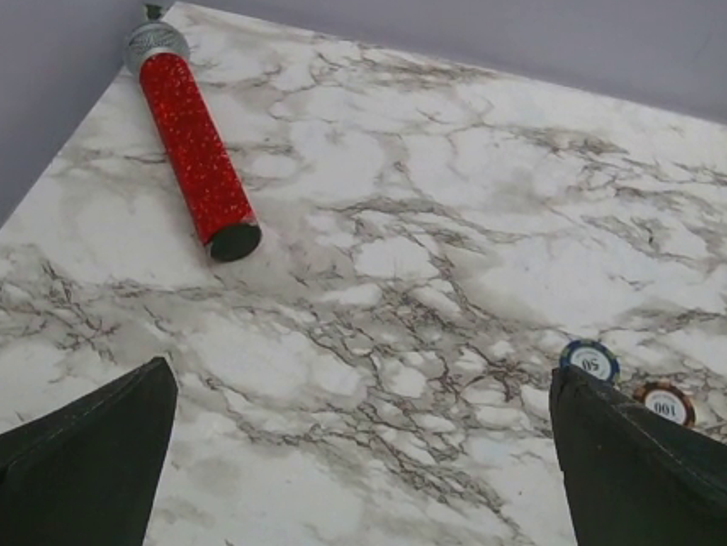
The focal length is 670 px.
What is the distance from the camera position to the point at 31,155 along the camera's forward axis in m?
0.536

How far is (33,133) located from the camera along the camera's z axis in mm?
534

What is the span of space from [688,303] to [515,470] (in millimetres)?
195

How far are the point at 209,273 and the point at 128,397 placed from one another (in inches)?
13.09

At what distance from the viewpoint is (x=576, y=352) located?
1.425 feet

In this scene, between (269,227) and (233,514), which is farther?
(269,227)

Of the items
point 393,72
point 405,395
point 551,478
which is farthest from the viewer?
point 393,72

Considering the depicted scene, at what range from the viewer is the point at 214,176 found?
18.10 inches

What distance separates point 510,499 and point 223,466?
0.533 feet

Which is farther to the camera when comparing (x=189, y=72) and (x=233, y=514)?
(x=189, y=72)

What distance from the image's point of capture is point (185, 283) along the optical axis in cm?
44.4

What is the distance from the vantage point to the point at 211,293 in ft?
1.445

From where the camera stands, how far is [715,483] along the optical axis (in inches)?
3.09

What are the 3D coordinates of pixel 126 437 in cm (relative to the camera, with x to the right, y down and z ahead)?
(-4.4, 3.0, 12.3)

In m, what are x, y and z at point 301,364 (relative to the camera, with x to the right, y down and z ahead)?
(-0.038, 0.057, 0.413)

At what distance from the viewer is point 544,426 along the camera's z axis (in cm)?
39.9

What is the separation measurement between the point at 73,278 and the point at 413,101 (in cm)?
31.4

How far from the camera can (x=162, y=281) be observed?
443 millimetres

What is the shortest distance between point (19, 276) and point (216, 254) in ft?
0.415

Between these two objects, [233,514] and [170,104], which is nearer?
[233,514]

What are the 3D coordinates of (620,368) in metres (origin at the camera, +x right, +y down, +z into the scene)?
(0.170, 0.063, 0.429)

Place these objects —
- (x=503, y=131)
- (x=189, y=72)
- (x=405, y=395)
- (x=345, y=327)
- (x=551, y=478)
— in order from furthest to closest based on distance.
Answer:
(x=503, y=131), (x=189, y=72), (x=345, y=327), (x=405, y=395), (x=551, y=478)

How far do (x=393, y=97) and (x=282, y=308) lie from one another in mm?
243
